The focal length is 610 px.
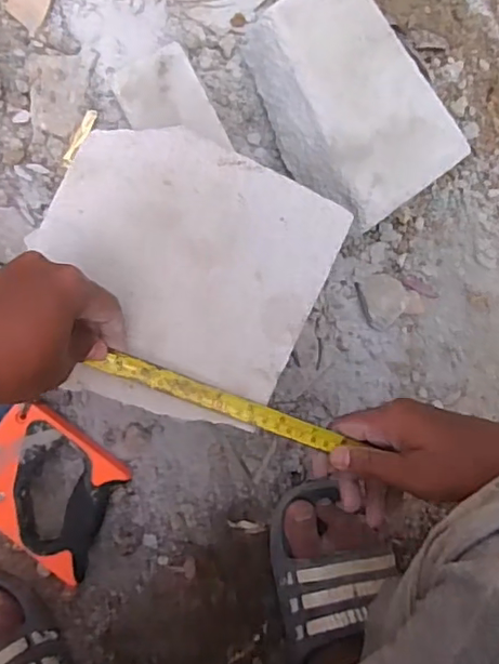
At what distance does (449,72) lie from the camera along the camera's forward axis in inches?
24.53

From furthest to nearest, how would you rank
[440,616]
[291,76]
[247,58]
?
1. [247,58]
2. [291,76]
3. [440,616]

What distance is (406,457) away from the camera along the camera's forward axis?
1.352 ft

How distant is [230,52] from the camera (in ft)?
1.934

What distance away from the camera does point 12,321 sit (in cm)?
32.0

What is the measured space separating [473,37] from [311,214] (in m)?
0.337

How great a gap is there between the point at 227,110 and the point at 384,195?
185 mm

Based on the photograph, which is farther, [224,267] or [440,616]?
[224,267]

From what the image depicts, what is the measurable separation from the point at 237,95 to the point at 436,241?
0.245 metres

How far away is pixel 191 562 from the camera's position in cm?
60.4

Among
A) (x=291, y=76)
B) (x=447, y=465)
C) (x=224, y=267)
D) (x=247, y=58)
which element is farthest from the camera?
(x=247, y=58)

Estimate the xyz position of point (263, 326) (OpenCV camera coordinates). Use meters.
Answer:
(0.010, -0.004, 0.445)

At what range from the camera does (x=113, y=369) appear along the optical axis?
427mm

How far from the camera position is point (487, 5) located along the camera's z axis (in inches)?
24.61

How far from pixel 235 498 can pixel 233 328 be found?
0.754 ft

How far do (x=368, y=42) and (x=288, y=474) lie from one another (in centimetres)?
40.3

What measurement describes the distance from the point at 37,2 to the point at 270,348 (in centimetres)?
40.5

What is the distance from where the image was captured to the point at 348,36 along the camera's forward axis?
52.0 centimetres

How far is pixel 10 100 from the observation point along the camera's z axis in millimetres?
574

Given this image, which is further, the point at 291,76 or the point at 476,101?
the point at 476,101

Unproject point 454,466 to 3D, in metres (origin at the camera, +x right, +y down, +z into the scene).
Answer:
(0.133, 0.087, 0.397)

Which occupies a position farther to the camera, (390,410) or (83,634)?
(83,634)

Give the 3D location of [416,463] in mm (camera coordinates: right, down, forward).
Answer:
(111, 87, 408)
